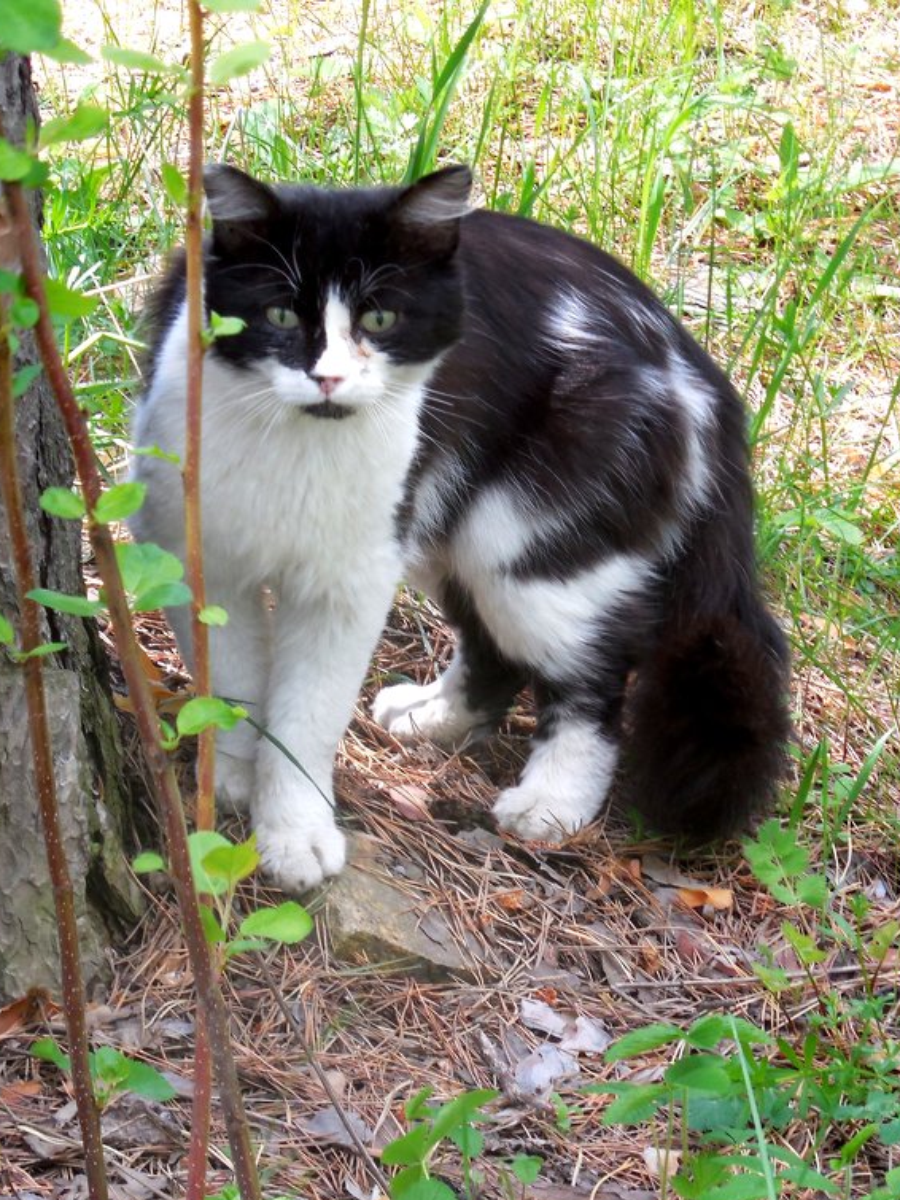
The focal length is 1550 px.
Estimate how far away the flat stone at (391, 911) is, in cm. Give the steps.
Endpoints: (347, 838), (480, 974)
True size ≈ 29.1 cm
Size in pixels = √((480 - 347)² + (974 - 838)²) = 190 px
Depth = focal length × true size / size in pixels = 1550 × 29.1 / 190 = 237.4 cm
